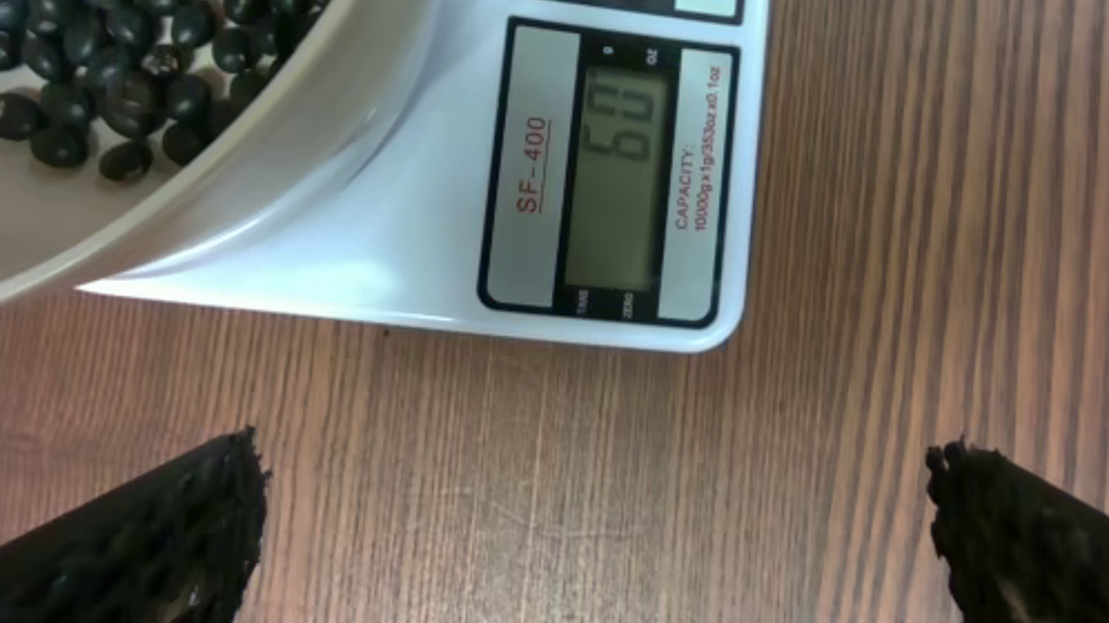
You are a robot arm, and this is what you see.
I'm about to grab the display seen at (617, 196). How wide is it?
2.0 cm
